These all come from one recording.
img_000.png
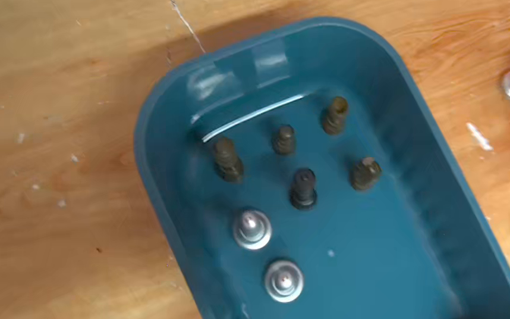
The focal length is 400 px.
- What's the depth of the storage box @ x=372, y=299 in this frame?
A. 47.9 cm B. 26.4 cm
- B. 26.4 cm
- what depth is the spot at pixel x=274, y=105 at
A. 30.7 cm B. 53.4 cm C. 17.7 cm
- A. 30.7 cm
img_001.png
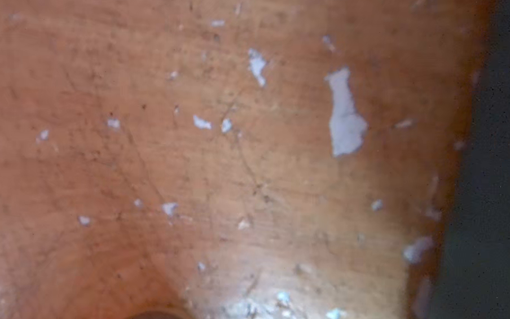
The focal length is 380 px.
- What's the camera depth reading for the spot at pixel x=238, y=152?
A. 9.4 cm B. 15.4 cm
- A. 9.4 cm
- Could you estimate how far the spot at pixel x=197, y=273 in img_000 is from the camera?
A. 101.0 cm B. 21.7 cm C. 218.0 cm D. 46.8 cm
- B. 21.7 cm
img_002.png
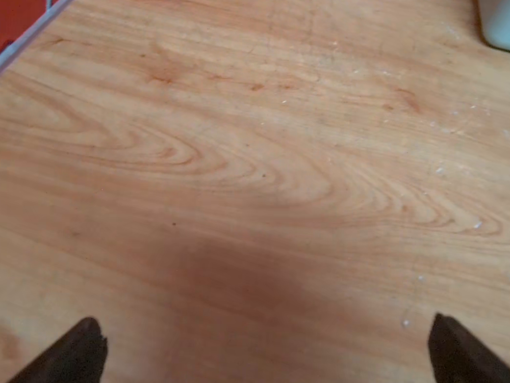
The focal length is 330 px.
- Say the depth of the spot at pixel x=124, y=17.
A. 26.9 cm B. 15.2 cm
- A. 26.9 cm
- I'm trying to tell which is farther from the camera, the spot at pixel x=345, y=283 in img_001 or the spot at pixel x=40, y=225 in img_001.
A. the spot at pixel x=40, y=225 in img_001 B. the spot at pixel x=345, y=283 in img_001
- B. the spot at pixel x=345, y=283 in img_001
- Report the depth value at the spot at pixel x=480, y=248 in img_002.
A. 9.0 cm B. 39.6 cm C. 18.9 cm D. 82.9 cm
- C. 18.9 cm
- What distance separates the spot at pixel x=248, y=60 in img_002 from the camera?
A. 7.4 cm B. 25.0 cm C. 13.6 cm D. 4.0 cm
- B. 25.0 cm
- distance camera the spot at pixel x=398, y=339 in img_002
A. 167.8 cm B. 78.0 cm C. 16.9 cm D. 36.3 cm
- C. 16.9 cm
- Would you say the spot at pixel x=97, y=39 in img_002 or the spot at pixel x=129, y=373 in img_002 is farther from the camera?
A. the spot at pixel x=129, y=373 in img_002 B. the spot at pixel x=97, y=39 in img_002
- B. the spot at pixel x=97, y=39 in img_002
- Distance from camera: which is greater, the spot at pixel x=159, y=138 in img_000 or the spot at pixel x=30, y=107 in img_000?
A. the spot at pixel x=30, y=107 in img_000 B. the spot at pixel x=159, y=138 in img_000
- A. the spot at pixel x=30, y=107 in img_000
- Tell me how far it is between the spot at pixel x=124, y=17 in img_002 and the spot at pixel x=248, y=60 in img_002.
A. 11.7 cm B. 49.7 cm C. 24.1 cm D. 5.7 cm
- A. 11.7 cm
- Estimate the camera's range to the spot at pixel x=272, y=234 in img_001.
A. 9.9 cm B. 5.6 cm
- A. 9.9 cm
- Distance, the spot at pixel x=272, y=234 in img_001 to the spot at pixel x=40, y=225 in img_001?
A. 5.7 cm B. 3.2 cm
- A. 5.7 cm
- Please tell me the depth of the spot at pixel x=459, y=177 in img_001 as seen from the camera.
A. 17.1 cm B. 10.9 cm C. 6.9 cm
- B. 10.9 cm
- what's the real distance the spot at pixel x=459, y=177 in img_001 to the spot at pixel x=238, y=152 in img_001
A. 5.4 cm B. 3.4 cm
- A. 5.4 cm
